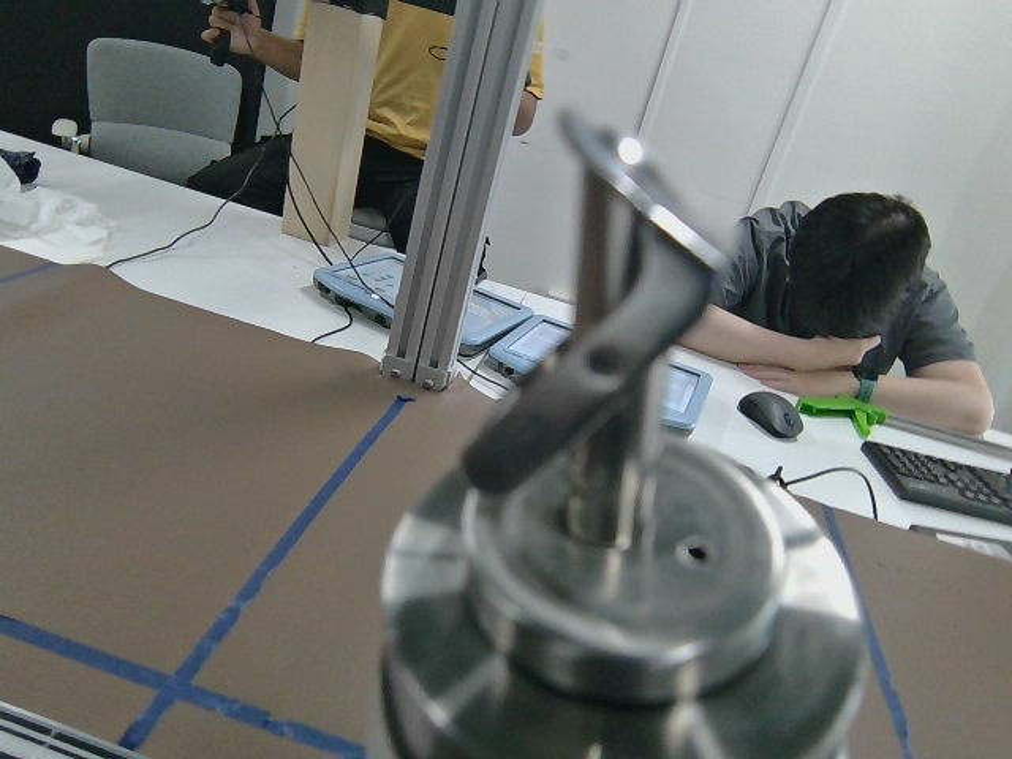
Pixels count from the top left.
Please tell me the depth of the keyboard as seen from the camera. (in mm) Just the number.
994
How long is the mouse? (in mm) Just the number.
91
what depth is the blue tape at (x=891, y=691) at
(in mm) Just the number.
476
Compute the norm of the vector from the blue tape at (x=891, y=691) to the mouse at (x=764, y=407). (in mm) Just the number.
636
